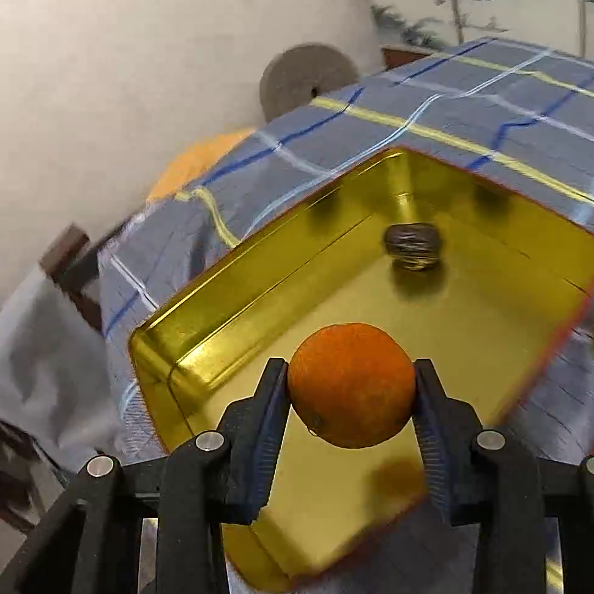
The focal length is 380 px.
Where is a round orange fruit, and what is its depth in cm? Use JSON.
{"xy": [349, 377], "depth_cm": 10.0}
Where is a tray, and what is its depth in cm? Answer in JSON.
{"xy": [519, 275], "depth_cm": 22.5}
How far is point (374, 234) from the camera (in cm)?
28.2
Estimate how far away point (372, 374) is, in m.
0.101
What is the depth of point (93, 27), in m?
0.933
